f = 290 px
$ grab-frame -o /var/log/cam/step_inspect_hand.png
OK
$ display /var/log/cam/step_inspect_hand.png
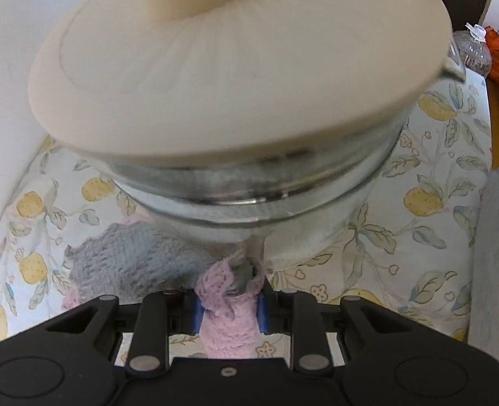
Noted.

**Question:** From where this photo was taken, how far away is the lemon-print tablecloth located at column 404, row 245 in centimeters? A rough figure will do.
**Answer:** 20 centimetres

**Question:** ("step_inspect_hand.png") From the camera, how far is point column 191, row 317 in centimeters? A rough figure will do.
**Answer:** 10 centimetres

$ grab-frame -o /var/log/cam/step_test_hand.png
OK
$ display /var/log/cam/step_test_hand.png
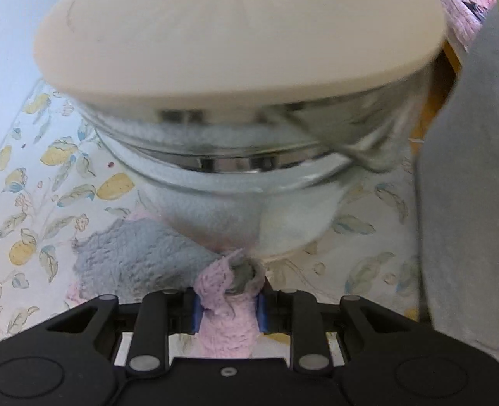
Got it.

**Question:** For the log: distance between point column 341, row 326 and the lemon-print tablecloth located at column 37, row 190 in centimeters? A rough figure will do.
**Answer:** 28 centimetres

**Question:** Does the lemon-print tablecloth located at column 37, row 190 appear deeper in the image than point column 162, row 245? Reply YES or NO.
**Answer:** YES

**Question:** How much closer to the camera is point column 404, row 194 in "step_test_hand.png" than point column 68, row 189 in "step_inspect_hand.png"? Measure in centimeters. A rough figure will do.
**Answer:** 4 centimetres

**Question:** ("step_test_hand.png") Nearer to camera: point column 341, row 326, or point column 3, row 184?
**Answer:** Point column 341, row 326

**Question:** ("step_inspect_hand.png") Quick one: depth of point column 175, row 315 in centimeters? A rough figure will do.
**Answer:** 10 centimetres

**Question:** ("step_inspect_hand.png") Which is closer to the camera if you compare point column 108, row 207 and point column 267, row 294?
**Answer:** Point column 267, row 294

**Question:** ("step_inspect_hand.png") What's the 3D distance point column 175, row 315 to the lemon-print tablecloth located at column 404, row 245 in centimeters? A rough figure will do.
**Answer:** 18 centimetres

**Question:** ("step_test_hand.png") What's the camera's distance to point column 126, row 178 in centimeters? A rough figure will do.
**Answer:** 22 centimetres

